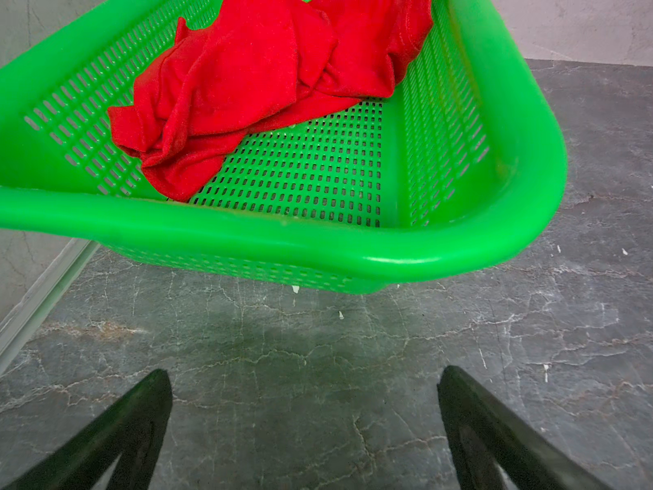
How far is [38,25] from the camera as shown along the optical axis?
18.7 cm

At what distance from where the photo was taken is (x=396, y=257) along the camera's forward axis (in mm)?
79

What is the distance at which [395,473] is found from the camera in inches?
5.09

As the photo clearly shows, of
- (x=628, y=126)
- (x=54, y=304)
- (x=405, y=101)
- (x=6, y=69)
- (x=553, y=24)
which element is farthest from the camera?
(x=553, y=24)

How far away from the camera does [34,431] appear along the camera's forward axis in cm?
13.2

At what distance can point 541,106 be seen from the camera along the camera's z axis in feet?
0.373

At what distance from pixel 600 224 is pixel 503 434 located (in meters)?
0.210

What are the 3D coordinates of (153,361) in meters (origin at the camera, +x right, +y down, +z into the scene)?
(-0.100, 0.062, 0.152)

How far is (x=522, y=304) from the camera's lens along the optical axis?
0.175 metres

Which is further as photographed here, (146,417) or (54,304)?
(54,304)

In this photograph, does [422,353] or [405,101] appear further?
[405,101]

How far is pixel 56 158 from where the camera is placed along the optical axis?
5.69 inches

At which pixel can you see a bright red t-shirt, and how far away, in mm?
(253, 84), 209 mm

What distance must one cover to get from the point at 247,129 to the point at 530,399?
0.815ft

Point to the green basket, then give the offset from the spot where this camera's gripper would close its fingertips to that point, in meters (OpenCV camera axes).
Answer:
(210,229), offset (-0.027, -0.052, -0.015)

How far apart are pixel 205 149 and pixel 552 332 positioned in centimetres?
25.4

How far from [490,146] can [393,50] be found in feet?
0.569

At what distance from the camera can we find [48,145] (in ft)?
0.461

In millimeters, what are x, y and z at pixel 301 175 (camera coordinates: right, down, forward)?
(-21, -53, 219)
